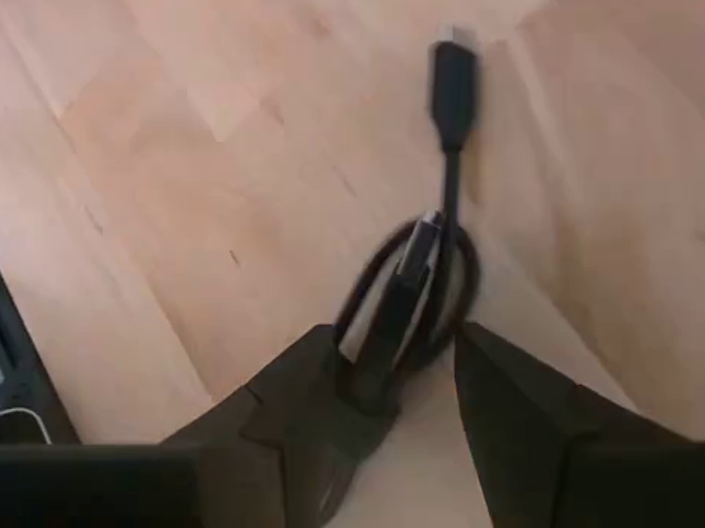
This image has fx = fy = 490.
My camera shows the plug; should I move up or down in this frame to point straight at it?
up
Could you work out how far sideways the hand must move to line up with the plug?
right: 1.3 centimeters
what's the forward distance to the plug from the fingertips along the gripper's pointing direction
2.9 centimeters
